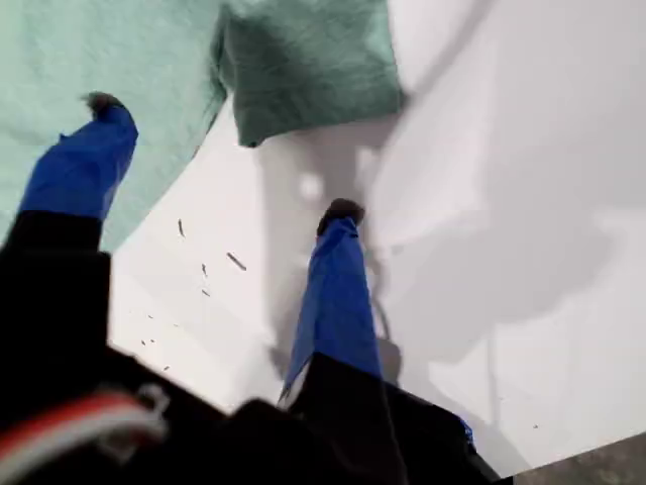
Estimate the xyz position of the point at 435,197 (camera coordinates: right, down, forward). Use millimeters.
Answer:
(61, -24, 260)

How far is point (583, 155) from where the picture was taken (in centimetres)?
23.7

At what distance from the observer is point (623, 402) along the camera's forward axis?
0.972 ft

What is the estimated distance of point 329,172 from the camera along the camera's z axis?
26.7 cm

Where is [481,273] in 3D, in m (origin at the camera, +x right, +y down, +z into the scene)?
(0.090, 0.017, 0.277)

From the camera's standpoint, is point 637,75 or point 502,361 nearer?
point 637,75

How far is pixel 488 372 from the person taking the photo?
12.18 inches

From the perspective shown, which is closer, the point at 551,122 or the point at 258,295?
the point at 551,122

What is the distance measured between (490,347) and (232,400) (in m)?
0.193

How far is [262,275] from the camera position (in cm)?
31.2

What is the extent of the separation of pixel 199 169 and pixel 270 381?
16.3cm

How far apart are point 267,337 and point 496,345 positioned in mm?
146

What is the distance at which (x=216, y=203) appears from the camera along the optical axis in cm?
29.5

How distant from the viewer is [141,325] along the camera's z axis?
1.177 ft

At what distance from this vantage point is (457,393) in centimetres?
32.5

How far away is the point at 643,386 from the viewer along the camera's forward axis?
11.34 inches

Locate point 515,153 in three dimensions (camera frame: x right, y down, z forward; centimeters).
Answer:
(9.5, -4.3, 24.2)

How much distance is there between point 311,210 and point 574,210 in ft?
0.447

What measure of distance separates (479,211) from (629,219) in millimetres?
70

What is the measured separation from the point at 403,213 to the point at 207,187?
0.115 metres
